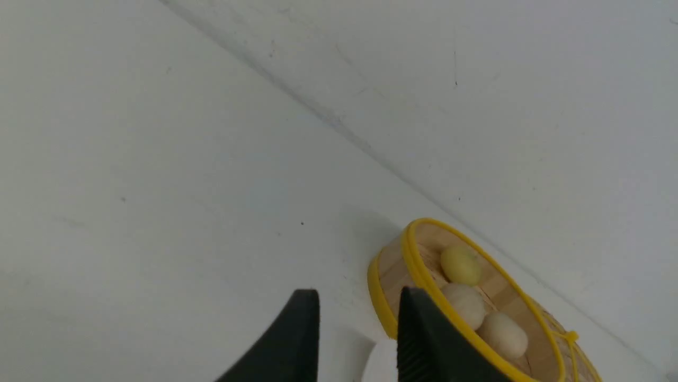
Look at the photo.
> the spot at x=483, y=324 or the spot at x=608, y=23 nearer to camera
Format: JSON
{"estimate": "spot at x=483, y=324"}
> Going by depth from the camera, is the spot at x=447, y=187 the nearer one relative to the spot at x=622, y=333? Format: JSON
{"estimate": true}
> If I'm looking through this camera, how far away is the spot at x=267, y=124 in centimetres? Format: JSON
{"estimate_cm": 63}
